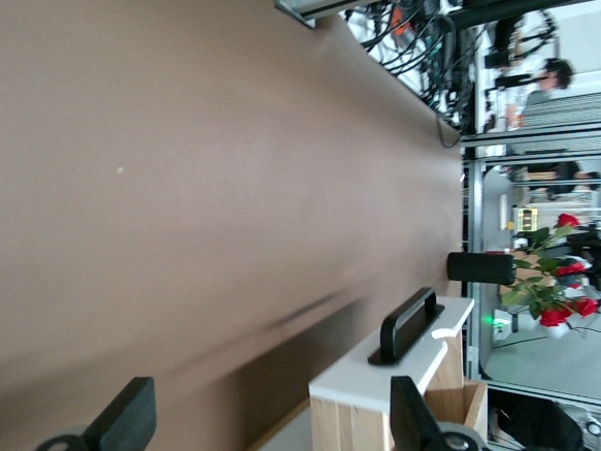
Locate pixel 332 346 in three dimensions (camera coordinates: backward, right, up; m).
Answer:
(-0.606, 0.049, -0.184)

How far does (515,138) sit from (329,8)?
1175mm

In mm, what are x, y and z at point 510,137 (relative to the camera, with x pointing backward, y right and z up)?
(-1435, 755, 314)

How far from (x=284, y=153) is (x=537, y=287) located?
102.0cm

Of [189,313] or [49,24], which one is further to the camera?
[189,313]

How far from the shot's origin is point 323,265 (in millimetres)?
585

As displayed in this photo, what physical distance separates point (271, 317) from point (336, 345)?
18.8 centimetres

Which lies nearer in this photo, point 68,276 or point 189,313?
point 68,276

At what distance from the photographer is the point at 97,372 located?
0.29 meters

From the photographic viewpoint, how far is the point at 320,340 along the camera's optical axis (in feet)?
1.88

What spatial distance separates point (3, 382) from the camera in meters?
0.24

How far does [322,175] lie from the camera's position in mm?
586

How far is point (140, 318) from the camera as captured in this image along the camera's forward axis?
1.051 ft

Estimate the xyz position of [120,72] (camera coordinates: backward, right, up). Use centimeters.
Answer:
(-30.7, -13.9, 11.7)

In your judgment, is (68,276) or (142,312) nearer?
(68,276)

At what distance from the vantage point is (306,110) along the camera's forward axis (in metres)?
0.55

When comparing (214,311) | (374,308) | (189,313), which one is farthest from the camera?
(374,308)

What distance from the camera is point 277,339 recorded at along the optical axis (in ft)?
1.59

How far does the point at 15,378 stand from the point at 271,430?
0.30 meters

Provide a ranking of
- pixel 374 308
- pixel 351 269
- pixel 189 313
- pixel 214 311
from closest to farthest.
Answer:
pixel 189 313
pixel 214 311
pixel 351 269
pixel 374 308

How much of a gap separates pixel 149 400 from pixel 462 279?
49.77 inches

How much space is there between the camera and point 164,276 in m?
0.34

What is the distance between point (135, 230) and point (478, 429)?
17.83 inches
